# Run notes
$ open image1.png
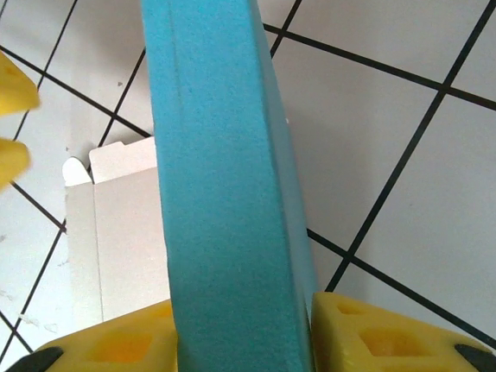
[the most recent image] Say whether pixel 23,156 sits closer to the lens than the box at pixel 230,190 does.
no
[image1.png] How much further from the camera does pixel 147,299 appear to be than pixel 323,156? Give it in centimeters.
3.8
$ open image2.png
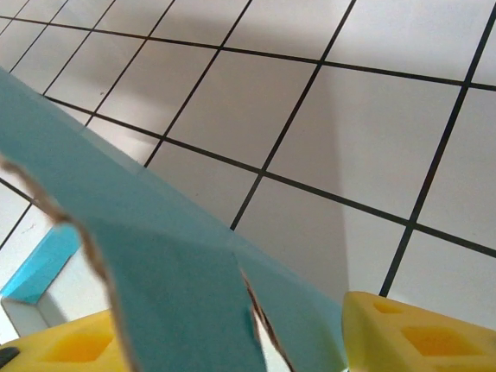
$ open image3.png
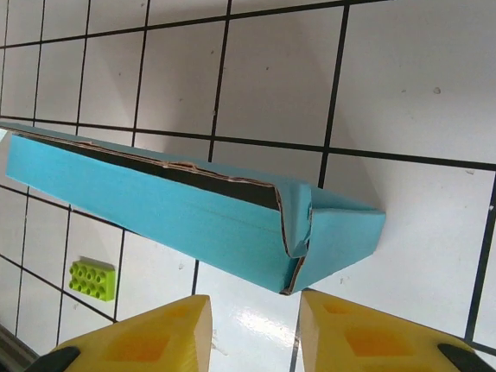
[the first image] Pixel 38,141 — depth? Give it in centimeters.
29.6
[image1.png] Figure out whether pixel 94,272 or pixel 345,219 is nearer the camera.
pixel 345,219
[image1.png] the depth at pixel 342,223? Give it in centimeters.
18.7
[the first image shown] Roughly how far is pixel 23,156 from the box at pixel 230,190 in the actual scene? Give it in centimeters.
12.9
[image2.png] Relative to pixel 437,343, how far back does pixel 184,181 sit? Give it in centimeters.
19.0
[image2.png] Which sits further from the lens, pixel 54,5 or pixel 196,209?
pixel 54,5
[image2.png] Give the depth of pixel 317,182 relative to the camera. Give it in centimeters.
22.1
